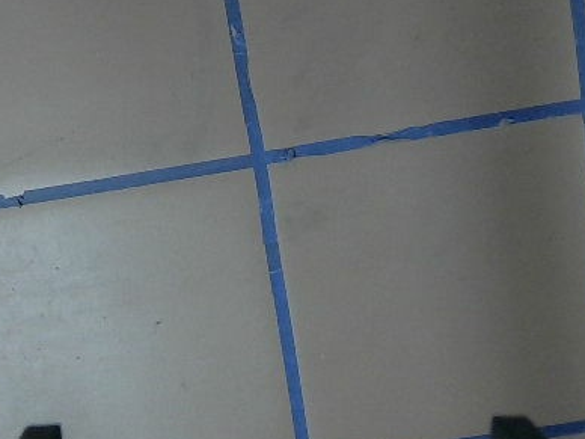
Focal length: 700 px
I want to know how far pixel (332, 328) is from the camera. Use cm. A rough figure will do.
54 centimeters
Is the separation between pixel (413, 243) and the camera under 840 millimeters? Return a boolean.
true
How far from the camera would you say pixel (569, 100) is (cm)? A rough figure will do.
52 centimeters
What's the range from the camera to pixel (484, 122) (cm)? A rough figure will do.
52 centimeters
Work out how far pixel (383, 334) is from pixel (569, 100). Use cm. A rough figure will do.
22 centimeters
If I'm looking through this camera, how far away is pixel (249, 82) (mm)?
504 millimeters
